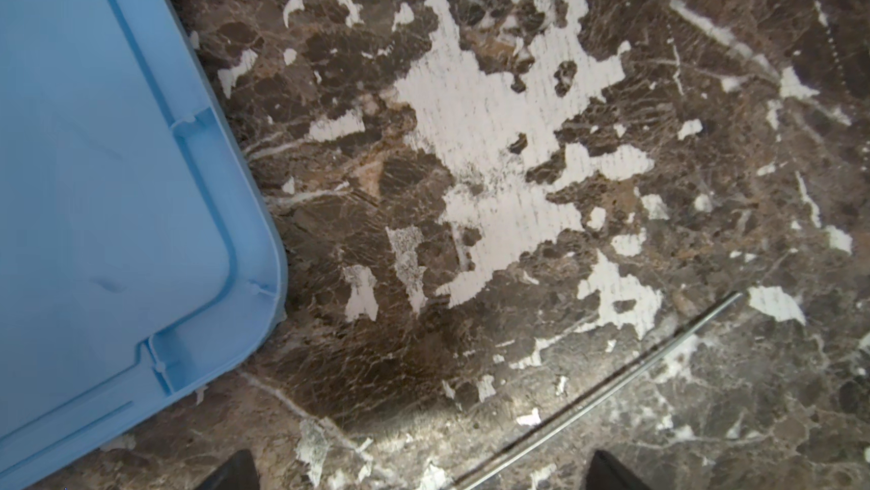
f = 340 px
**If the gripper ignored the item closer to the image's top edge, which of the blue lid near (113, 290) or the thin grey rod near (640, 369) would it pick?
(A) the blue lid (B) the thin grey rod**
(B)

**Measured horizontally, which side edge of the photo is a shorter distance from the blue lid near (113, 290): left or right?
(A) right (B) left**
(B)

**Suppose the blue lid near (113, 290) gets flicked horizontally so it leaves the picture as soon as possible. Does it go left or right?
(A) left (B) right**
(A)

**Reading the picture as a north-up map, is the blue lid near (113, 290) further north than the thin grey rod near (640, 369)?
(A) no (B) yes**
(B)

**Should a rope on the thin grey rod near (640, 369) be pulled leftwards to centre it in the frame?
(A) no (B) yes**
(B)

